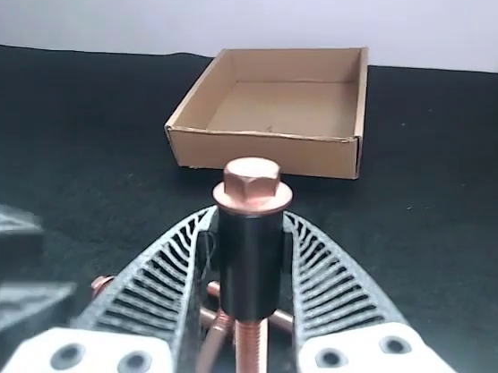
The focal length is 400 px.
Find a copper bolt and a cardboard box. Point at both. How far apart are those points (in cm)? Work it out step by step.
Copper bolt: pixel (252, 190), depth ≈ 11.1 cm
Cardboard box: pixel (287, 106), depth ≈ 43.0 cm
Offset across the image ≈ 6.7 cm
Depth offset = 43.0 − 11.1 = 31.9 cm
Total distance = √(offset across the image² + depth offset²) = √(6.7² + 31.9²) = 32.6 cm
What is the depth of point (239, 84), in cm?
48.6
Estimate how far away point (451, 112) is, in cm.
38.4
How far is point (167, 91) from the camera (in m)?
0.50
